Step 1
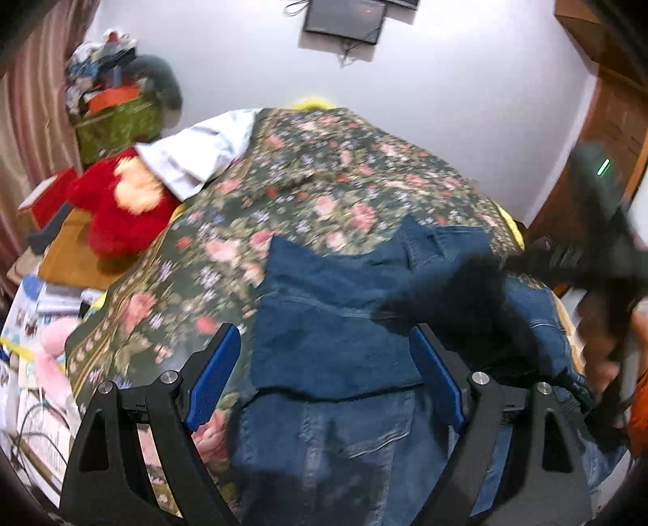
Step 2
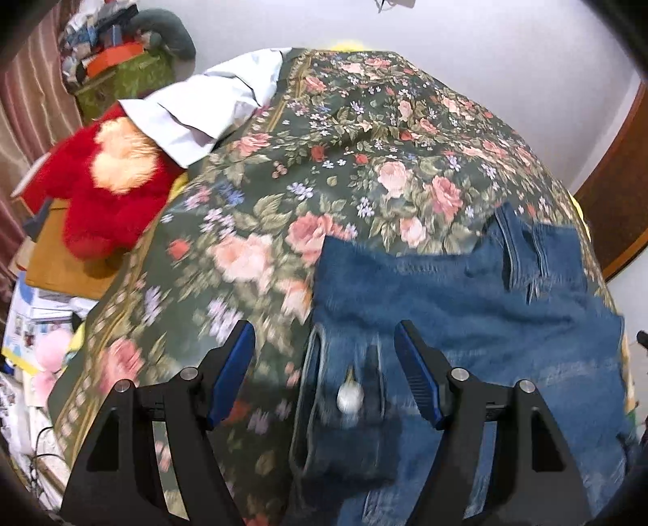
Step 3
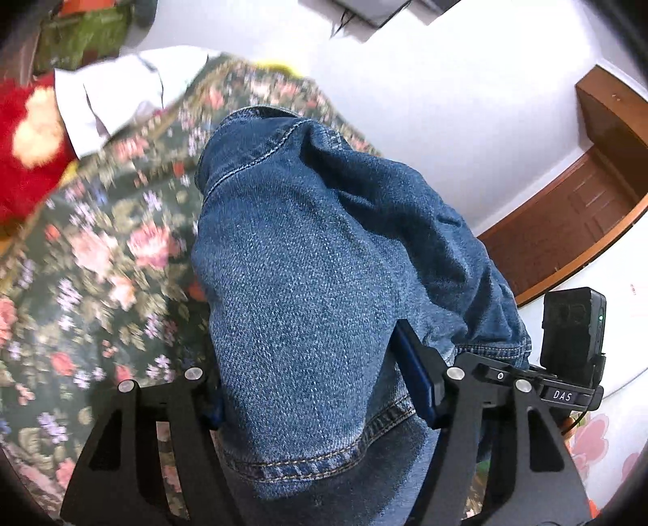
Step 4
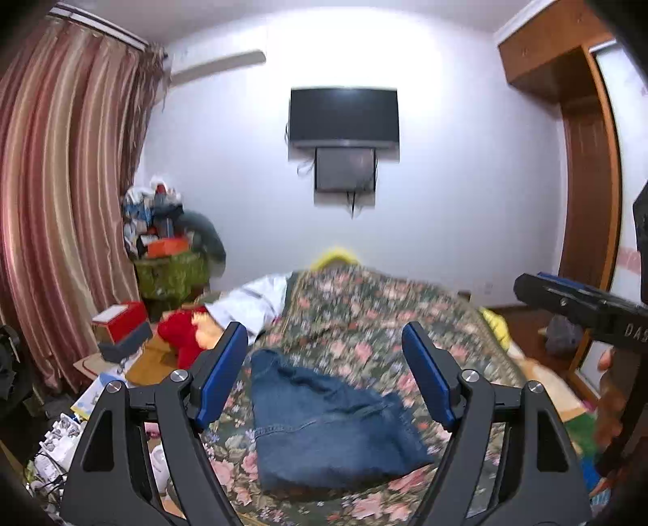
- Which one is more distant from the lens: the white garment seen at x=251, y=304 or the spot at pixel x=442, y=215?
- The spot at pixel x=442, y=215.
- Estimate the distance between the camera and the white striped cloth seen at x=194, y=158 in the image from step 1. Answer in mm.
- 466 mm.
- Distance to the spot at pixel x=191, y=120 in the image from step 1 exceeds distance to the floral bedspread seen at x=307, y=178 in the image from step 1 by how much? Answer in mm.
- 769 mm.
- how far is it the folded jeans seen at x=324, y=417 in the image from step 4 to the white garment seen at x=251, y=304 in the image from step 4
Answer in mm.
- 571 mm.
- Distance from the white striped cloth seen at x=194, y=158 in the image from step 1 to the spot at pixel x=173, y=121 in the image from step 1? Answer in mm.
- 1253 mm.
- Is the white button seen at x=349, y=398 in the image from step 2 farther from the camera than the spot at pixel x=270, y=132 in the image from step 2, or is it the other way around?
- The spot at pixel x=270, y=132 in the image from step 2.
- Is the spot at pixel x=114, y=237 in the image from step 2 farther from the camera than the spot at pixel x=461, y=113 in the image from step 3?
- No.
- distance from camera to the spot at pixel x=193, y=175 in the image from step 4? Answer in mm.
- 1685 mm.
